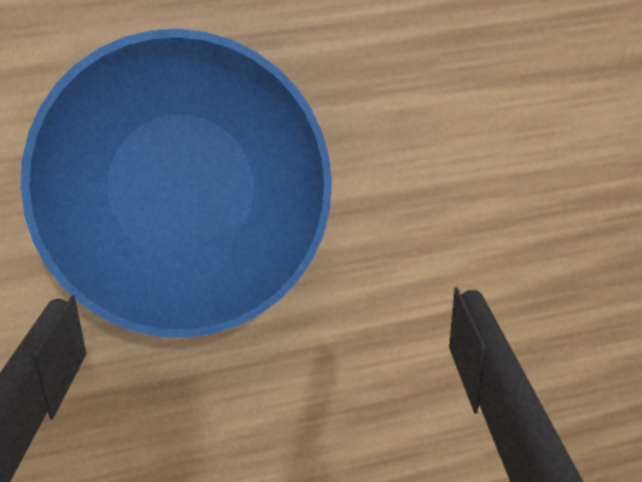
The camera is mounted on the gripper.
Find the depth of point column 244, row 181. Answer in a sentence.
It's about 0.255 m away.
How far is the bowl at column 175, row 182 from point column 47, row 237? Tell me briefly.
Estimated: 0.056 m.
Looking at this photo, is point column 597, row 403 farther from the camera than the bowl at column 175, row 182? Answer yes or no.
Yes
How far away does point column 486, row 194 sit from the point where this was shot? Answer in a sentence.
That's 0.283 m.
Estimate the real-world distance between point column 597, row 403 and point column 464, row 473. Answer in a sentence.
That's roughly 0.072 m.
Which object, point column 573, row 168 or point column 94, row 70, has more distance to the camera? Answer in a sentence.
My answer is point column 573, row 168.
